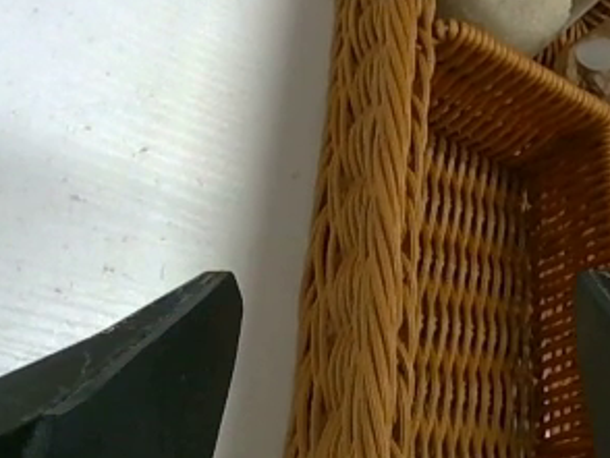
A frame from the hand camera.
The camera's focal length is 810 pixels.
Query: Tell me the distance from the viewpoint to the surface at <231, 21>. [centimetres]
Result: 30.6
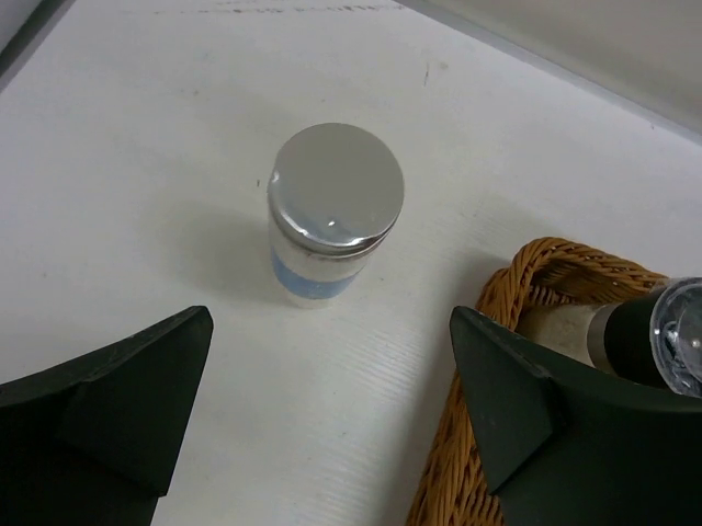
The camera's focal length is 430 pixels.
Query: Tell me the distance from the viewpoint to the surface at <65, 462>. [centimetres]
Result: 7.3
